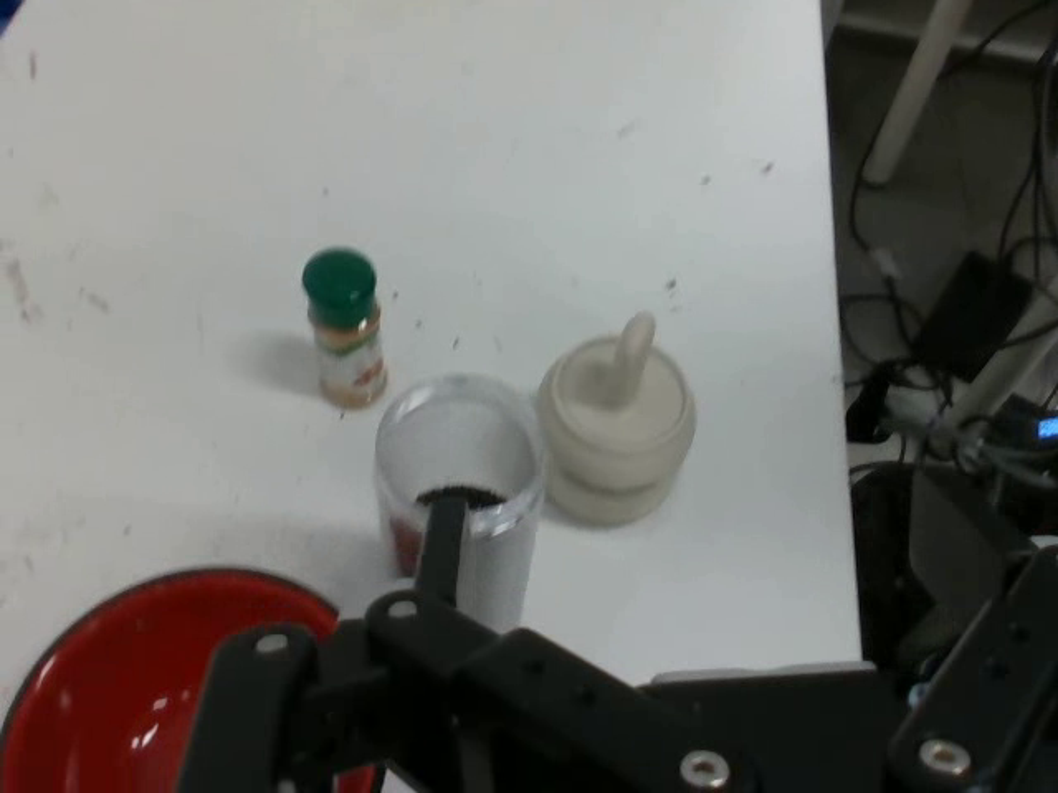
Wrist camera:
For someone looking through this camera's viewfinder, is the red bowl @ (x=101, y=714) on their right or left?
Left
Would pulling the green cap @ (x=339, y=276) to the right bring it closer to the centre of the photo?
Yes
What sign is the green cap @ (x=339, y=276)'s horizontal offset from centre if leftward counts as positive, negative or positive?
Positive
